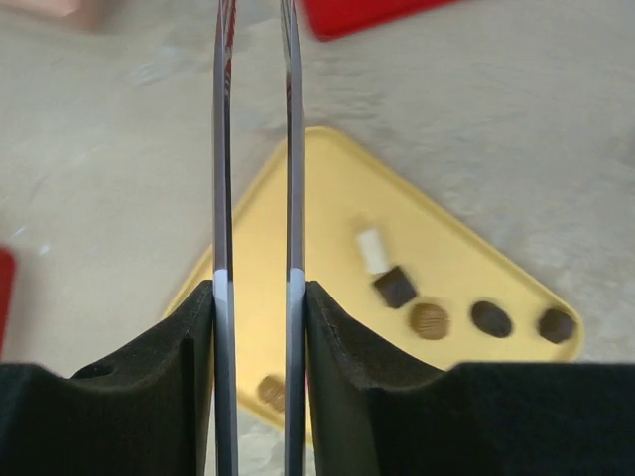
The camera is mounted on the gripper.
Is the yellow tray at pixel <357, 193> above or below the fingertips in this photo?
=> above
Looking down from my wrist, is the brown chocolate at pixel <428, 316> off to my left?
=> no
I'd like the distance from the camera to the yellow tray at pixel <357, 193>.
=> about 0.333m
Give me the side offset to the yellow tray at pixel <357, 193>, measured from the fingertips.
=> right: 0.073m
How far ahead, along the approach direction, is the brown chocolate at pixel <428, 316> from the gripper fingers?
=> about 0.087m
